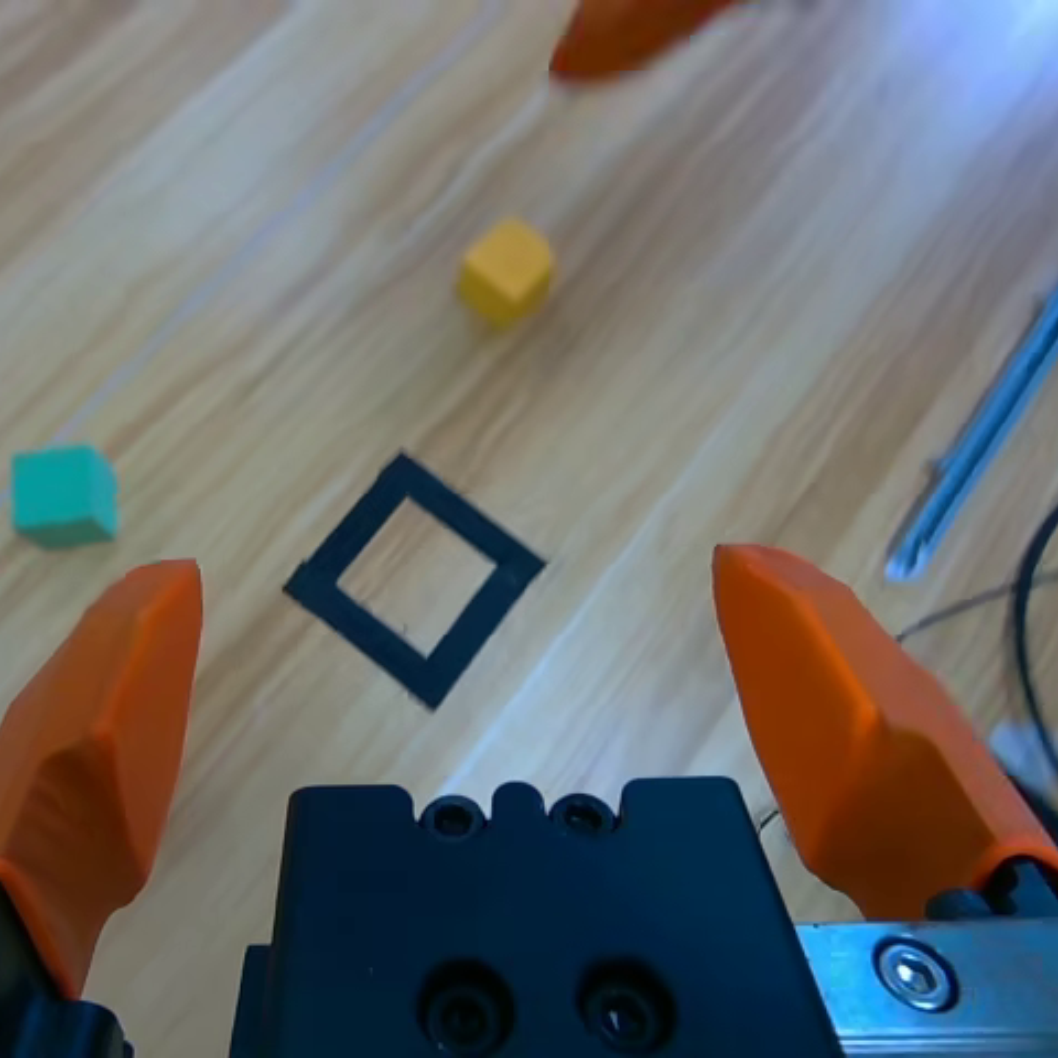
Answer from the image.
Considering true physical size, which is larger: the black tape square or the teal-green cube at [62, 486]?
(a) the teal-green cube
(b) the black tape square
(b)
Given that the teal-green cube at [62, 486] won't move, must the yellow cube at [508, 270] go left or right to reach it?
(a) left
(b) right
(a)
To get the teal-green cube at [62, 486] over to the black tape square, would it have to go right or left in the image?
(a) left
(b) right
(b)
